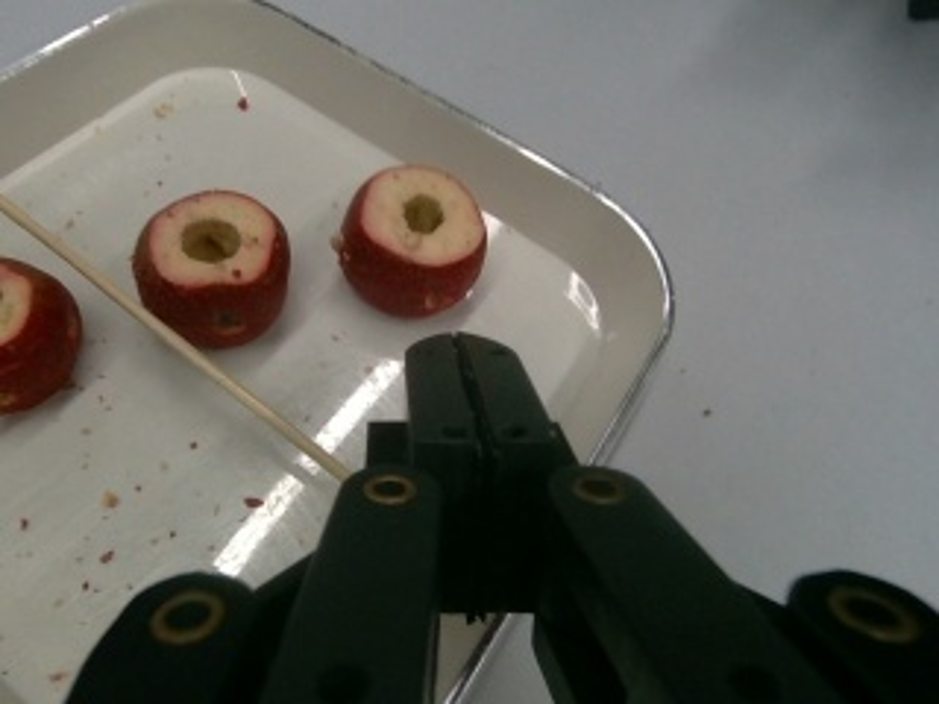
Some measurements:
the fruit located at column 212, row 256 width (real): 28 millimetres.
